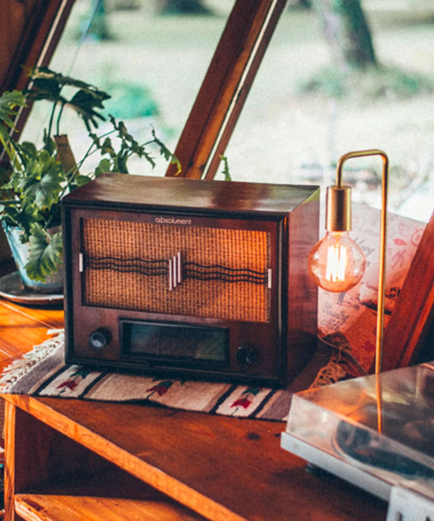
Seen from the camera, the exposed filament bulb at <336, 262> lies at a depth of 6 ft.
